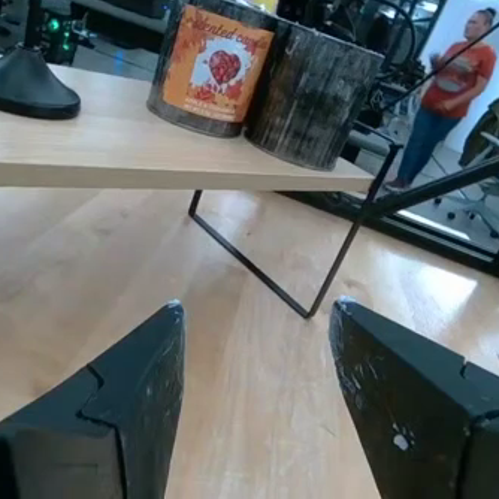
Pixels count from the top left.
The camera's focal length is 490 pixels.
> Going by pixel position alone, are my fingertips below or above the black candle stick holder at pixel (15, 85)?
below
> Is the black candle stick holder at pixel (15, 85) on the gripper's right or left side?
left
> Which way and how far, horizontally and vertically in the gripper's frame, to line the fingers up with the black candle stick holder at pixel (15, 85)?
left: 11.5 cm; up: 4.2 cm
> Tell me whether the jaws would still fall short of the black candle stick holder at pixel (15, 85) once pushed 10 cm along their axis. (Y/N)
Y
